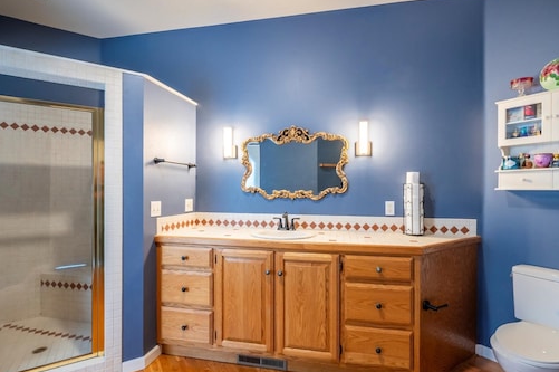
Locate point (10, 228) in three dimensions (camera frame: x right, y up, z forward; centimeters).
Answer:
(-213, -34, 239)

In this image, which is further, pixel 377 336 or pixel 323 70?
pixel 323 70

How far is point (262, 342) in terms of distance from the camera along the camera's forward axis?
198 cm

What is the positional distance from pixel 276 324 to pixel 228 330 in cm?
34

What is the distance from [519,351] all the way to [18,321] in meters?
3.40

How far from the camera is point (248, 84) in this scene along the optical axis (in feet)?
8.70

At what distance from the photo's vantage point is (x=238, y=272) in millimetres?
2031

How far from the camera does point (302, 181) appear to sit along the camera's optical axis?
2.54m

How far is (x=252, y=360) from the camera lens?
207 centimetres

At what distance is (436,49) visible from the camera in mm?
2290

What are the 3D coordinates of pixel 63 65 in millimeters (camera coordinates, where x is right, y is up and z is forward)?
(-1321, 735, 1849)

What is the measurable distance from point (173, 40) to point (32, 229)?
79.6 inches

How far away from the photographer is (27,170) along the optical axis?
93.2 inches

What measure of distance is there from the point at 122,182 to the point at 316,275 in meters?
1.44

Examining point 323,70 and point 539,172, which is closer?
point 539,172

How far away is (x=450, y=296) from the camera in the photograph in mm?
1967

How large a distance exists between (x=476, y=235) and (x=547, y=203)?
48 cm

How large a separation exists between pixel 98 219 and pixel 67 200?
572 mm

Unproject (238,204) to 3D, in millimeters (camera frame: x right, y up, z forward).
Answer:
(-365, -171, 2653)

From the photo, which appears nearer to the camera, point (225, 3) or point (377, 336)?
point (377, 336)

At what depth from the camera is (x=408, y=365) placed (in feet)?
5.75
